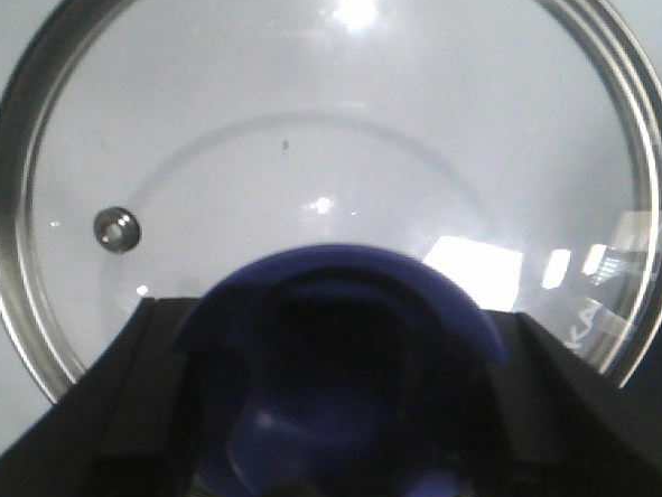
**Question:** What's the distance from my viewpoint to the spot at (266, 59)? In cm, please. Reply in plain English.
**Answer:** The spot at (266, 59) sits 20.1 cm from the camera.

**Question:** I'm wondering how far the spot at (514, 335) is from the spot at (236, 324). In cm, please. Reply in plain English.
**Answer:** Between the spot at (236, 324) and the spot at (514, 335), the distance is 5.0 cm.

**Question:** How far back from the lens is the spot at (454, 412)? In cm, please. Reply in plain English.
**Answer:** The spot at (454, 412) appears at a camera distance of 9.8 cm.

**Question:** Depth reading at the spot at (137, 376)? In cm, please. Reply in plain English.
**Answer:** The spot at (137, 376) appears at a camera distance of 8.6 cm.

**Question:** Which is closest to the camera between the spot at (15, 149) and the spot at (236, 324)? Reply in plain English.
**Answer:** In this photo, of the spot at (15, 149) and the spot at (236, 324), the one closer to the camera is the spot at (236, 324).

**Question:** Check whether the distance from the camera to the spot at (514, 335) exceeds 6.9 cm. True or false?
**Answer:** True

